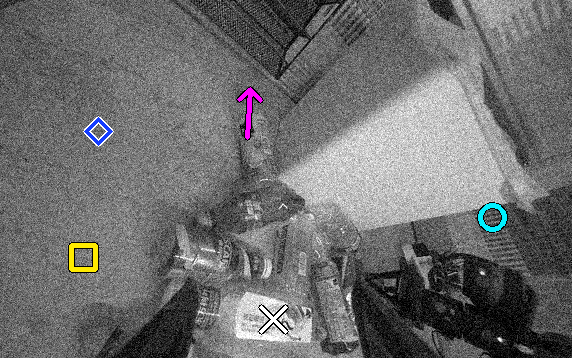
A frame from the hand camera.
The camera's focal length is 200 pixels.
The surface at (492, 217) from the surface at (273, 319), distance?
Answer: Just about 0.829m.
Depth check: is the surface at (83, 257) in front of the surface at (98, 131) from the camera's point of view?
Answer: Yes.
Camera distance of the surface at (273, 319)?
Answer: 0.253m or so.
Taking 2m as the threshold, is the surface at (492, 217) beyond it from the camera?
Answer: No.
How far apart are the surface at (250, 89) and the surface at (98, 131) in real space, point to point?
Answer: Best guess: 0.264m.
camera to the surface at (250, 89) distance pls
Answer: 0.419m.
